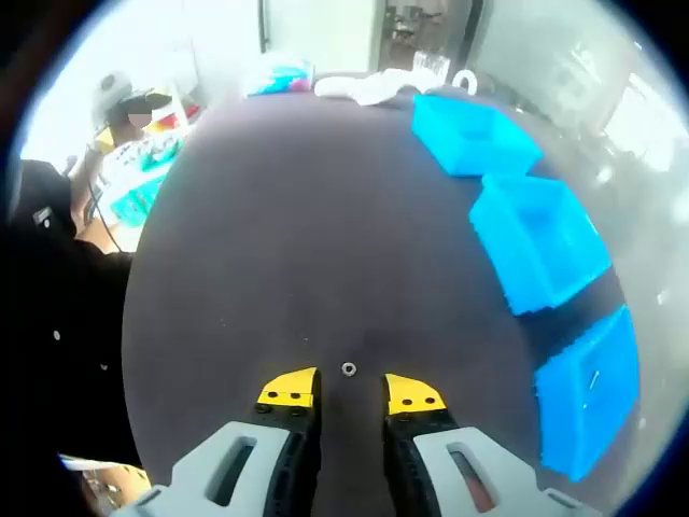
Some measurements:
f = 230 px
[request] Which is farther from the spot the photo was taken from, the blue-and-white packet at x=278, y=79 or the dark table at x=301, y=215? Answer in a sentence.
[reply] The blue-and-white packet is further.
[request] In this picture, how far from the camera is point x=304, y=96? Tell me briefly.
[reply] 0.316 m from the camera.
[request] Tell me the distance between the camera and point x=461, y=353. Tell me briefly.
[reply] 0.144 m, roughly.
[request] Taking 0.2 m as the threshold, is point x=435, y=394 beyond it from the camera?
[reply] Nope.
